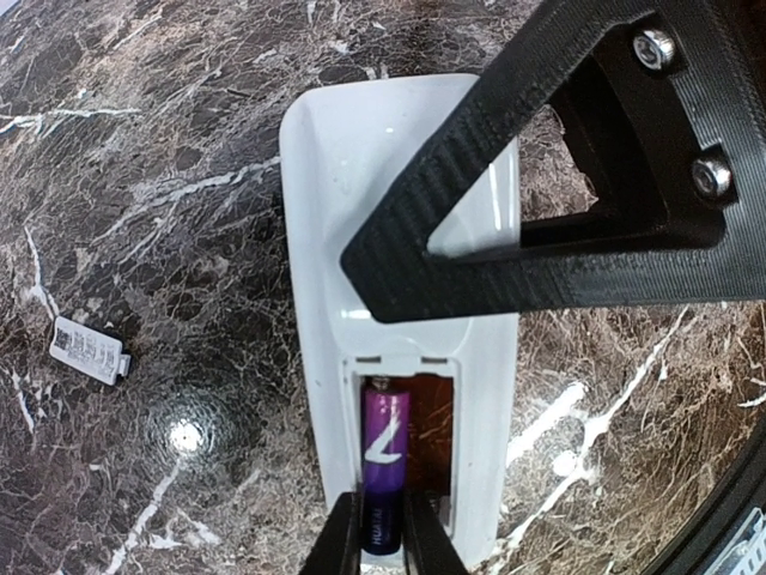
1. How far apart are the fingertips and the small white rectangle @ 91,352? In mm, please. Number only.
179
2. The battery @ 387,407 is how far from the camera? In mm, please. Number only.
84
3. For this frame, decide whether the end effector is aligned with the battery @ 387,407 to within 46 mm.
yes
